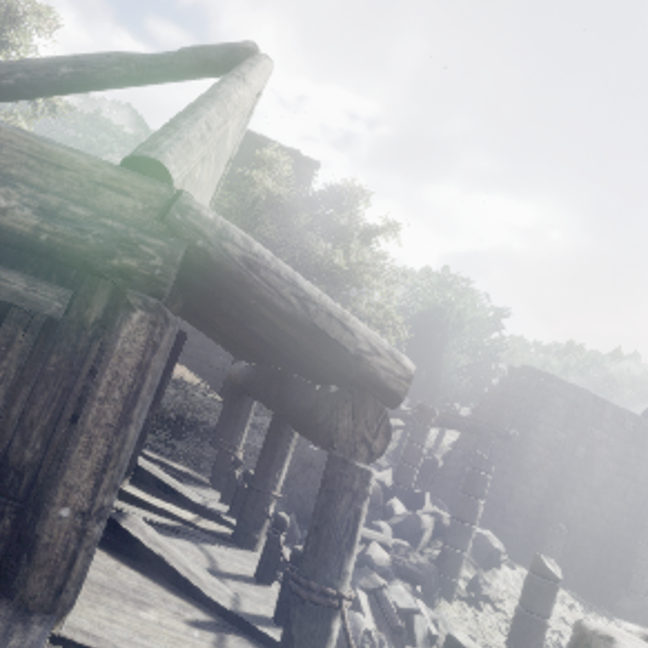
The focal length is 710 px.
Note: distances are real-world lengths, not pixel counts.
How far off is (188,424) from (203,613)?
9945 mm

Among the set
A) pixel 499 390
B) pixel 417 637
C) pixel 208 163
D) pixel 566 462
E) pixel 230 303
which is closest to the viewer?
pixel 230 303

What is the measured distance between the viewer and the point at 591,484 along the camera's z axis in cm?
2641

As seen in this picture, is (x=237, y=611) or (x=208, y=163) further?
(x=208, y=163)

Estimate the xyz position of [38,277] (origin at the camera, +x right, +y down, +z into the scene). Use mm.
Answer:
(-2018, -396, 5697)

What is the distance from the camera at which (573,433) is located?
26239mm

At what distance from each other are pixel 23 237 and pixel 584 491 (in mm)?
24838

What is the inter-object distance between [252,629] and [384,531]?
8801mm

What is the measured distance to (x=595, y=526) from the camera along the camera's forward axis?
86.8 feet

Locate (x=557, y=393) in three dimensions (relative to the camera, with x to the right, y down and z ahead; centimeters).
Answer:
(864, 248, 2563)

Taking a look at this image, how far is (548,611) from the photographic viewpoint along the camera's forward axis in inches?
442

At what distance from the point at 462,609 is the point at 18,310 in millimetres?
11724

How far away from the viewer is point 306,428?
7.24 meters

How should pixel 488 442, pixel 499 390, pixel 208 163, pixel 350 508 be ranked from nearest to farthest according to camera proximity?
pixel 350 508 → pixel 208 163 → pixel 488 442 → pixel 499 390

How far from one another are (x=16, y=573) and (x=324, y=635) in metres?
2.19

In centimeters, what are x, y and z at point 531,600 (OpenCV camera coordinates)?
(325, 414, 1126)

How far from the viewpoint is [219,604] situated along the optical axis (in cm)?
743

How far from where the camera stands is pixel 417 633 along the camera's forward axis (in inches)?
455

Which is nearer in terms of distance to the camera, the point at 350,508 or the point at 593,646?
the point at 593,646

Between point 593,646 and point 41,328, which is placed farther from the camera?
point 41,328

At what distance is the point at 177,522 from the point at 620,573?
72.0 feet

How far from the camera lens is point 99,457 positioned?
18.2 ft

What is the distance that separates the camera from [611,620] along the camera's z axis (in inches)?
804
